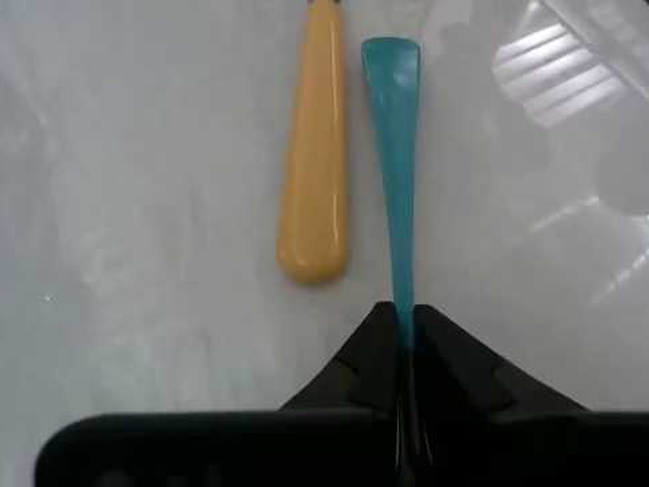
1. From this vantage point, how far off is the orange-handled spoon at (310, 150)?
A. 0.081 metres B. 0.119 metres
B. 0.119 metres
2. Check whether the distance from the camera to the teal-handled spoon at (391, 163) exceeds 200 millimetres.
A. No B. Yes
A. No
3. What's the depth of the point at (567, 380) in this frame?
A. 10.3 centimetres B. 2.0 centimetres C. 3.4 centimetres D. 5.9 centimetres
A. 10.3 centimetres
